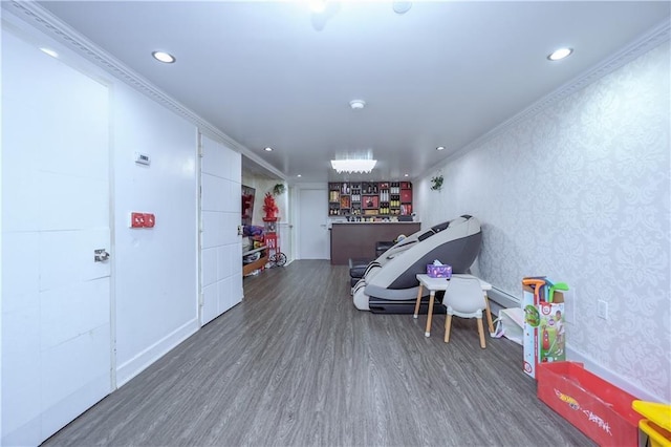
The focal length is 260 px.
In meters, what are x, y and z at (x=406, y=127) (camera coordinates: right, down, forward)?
(0.89, -1.21, 3.26)

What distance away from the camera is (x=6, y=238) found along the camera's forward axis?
4.29ft

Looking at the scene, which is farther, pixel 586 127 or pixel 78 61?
pixel 586 127

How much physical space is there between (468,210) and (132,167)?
174 inches

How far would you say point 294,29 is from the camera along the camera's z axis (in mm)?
1543

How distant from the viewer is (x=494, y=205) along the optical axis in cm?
345

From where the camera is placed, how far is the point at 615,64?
184 cm

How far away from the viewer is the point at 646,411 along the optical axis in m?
1.22

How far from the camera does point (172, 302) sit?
253cm

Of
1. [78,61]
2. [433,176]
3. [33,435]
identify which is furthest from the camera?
[433,176]

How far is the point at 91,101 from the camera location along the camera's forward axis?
1.75 metres

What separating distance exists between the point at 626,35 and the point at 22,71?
11.6 ft

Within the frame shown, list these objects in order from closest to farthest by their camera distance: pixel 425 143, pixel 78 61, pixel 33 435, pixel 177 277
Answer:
pixel 33 435
pixel 78 61
pixel 177 277
pixel 425 143

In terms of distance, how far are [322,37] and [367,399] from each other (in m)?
2.37

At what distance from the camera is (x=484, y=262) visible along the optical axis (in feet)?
12.2

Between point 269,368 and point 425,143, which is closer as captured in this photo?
point 269,368

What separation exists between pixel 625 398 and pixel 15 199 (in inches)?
142

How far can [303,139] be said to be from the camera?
3670 mm

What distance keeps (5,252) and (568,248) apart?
12.4 ft

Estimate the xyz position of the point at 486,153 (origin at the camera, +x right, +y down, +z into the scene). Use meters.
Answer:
(2.11, -0.97, 3.61)

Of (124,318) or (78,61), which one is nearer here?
(78,61)

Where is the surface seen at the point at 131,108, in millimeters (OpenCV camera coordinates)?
(-1640, -923, 2082)

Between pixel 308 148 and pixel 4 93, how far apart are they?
3177 mm
